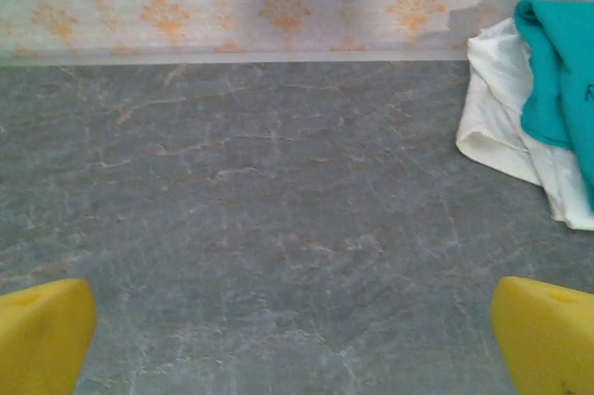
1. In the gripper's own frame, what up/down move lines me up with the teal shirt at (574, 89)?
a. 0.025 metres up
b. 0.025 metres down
b. 0.025 metres down
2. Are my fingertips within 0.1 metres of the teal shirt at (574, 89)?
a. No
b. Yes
a. No
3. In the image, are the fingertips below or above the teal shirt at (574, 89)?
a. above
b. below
b. below
